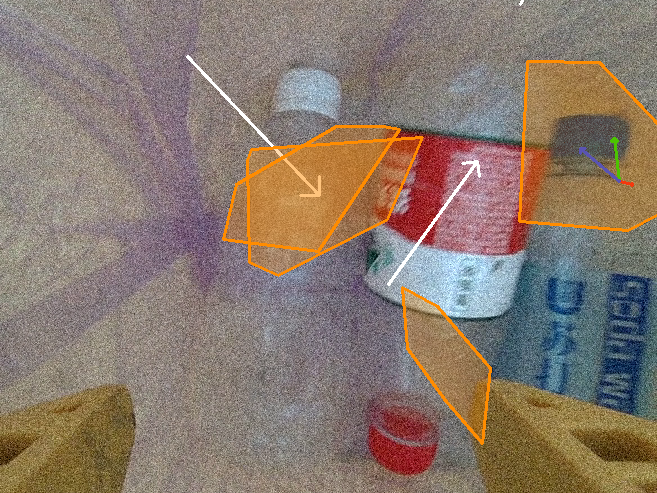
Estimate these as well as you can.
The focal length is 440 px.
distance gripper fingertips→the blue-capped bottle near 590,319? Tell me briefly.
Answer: 138 mm, roughly.
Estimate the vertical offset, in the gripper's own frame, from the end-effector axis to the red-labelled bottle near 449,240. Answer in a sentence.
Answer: You need 1 mm up.
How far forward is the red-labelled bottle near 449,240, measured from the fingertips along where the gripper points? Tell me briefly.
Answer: Looks like 80 mm.
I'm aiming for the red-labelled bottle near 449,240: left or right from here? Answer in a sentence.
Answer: It's right for the red-labelled bottle near 449,240.
